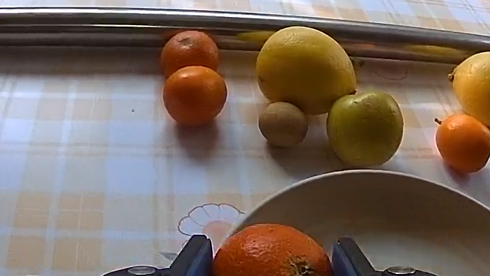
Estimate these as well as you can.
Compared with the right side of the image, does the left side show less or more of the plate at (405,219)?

less

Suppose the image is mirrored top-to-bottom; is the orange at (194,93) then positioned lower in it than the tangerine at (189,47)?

no

